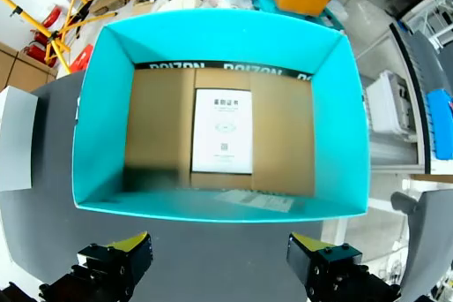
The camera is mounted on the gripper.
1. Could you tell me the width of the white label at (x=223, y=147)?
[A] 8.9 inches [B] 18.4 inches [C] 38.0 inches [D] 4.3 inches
[D]
